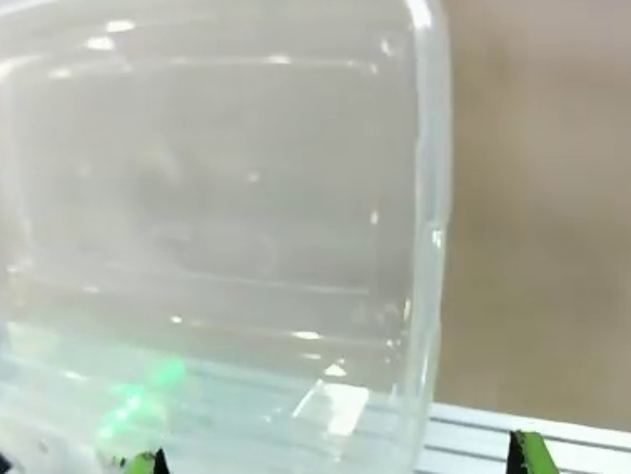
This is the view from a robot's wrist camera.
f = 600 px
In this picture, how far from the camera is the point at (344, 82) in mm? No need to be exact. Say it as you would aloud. Two hundred sixty-eight millimetres
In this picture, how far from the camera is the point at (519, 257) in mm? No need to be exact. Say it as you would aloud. Two hundred sixty-two millimetres
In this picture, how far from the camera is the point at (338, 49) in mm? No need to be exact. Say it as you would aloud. Two hundred sixty-four millimetres
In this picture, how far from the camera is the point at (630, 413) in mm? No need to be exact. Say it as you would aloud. Two hundred sixty-four millimetres
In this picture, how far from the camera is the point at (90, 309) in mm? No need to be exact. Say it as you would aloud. Three hundred seventy-two millimetres
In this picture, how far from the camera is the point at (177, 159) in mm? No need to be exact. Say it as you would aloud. Three hundred twelve millimetres
